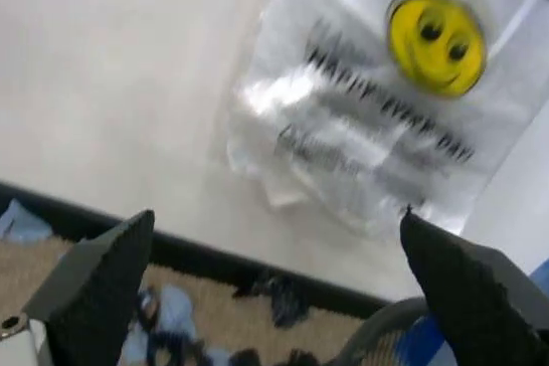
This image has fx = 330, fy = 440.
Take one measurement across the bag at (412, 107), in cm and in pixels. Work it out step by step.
True size ≈ 34.2 cm
Edges: (232, 107), (540, 107)
Size in pixels = 540 - 232 = 308 px
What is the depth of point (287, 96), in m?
0.327
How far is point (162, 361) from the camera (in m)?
0.425
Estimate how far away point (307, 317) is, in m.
0.578
